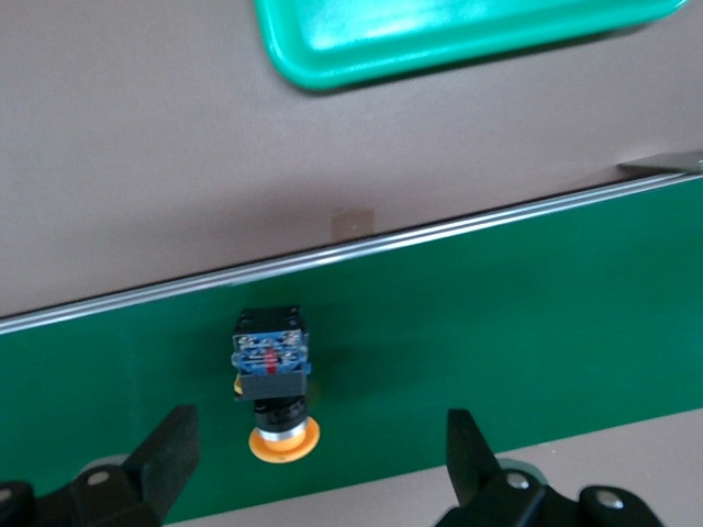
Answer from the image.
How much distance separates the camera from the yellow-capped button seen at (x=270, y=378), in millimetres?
191 millimetres.
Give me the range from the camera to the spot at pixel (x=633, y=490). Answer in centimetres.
I'd say 37.2 centimetres.
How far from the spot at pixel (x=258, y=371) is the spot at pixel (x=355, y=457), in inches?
The distance is about 4.4 inches.
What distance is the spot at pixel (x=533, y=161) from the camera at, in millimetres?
About 284 millimetres.
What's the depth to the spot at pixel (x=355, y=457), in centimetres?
That's 26.3 centimetres.
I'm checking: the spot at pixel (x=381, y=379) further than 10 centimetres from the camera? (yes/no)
Yes
